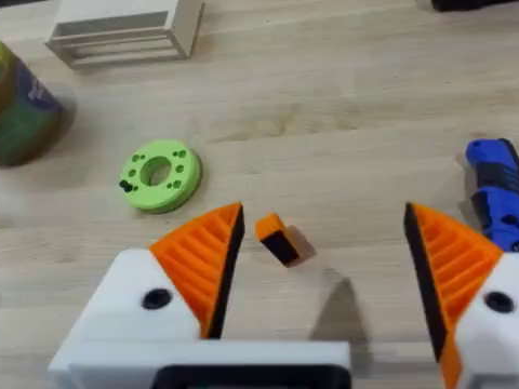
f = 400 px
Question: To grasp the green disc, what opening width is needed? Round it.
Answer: Around 3 inches, I'd say.

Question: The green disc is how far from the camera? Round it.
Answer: Close to 18 inches.

